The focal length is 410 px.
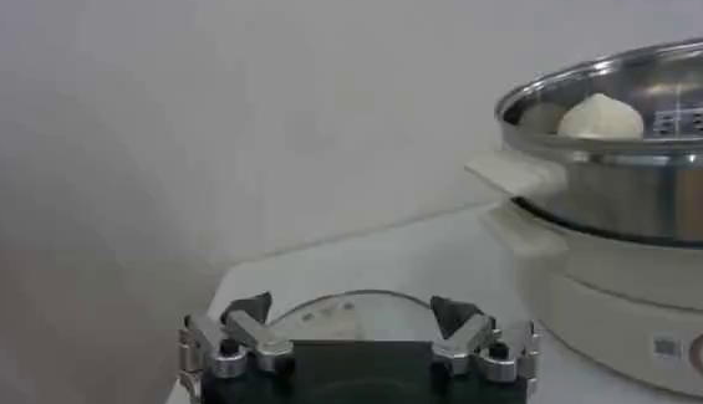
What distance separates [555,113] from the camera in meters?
0.457

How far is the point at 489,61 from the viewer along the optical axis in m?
0.607

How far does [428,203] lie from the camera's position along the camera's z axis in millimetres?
700

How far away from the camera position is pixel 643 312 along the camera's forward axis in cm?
31.6

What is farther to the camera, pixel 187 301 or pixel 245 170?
pixel 187 301

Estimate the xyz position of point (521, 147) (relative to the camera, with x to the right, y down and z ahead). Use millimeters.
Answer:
(139, -45, 342)

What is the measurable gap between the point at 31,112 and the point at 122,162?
15.7 centimetres

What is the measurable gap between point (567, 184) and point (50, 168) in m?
0.771

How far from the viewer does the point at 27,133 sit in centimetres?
65.0

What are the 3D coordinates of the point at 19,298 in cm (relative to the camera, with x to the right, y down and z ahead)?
(-67.2, 19.6, 79.3)

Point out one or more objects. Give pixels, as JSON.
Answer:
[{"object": "glass cover", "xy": [311, 310]}]

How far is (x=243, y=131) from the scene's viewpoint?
651 millimetres

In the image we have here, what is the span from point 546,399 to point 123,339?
810 millimetres

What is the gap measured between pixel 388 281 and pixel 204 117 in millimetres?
382

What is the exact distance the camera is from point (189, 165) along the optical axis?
0.675 m

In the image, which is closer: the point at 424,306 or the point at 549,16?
the point at 424,306

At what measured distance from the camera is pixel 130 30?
0.589 m
